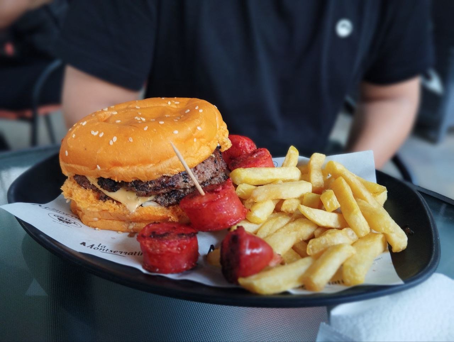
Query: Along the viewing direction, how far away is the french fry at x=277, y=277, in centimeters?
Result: Approximately 36 centimeters
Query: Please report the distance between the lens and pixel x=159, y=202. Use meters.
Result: Approximately 0.44 meters
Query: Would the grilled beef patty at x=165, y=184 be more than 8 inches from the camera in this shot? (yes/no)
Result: Yes
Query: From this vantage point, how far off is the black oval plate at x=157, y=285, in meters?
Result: Approximately 0.36 meters
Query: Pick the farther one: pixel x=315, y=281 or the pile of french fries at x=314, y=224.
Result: The pile of french fries at x=314, y=224
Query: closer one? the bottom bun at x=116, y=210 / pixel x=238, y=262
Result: Pixel x=238, y=262
